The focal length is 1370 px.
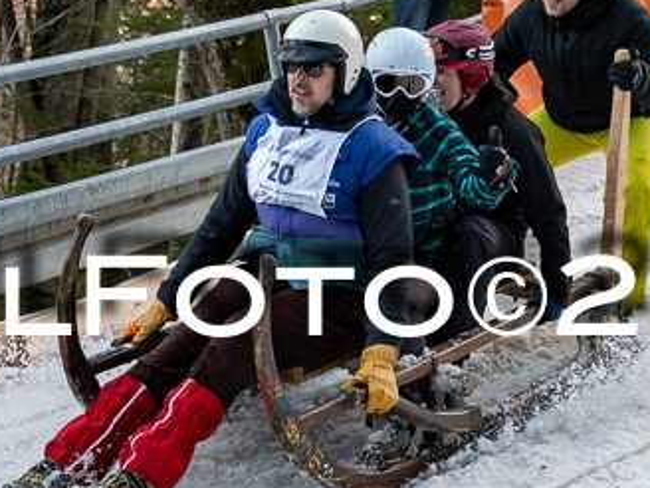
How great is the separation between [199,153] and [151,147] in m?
8.06

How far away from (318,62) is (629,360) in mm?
2103

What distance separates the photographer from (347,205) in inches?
185

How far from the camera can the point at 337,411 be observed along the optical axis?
14.5 feet

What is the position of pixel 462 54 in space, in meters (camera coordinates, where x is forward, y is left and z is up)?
(5.31, -0.53, 0.73)

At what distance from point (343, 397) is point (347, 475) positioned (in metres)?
0.28

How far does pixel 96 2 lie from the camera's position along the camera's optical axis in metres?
13.5

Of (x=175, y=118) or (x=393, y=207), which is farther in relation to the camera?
(x=175, y=118)

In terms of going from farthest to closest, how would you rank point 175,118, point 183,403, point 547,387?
point 175,118
point 547,387
point 183,403

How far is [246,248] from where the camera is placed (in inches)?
200

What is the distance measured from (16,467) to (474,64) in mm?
2325

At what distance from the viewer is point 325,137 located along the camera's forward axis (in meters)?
4.68

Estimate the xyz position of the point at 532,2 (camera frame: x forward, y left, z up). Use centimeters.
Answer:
(631, -95, 111)

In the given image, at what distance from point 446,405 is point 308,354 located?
1.93 ft

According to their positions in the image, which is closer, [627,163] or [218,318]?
[218,318]

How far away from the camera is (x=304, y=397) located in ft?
18.5

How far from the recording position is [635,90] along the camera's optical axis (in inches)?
228

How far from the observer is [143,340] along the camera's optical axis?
16.5 ft

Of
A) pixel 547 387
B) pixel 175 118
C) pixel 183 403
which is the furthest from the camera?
pixel 175 118

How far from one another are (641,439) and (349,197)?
1.45 meters

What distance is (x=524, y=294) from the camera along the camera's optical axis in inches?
212

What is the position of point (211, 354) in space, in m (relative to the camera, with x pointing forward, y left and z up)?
(4.51, 0.38, -0.36)

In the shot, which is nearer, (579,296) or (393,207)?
(393,207)
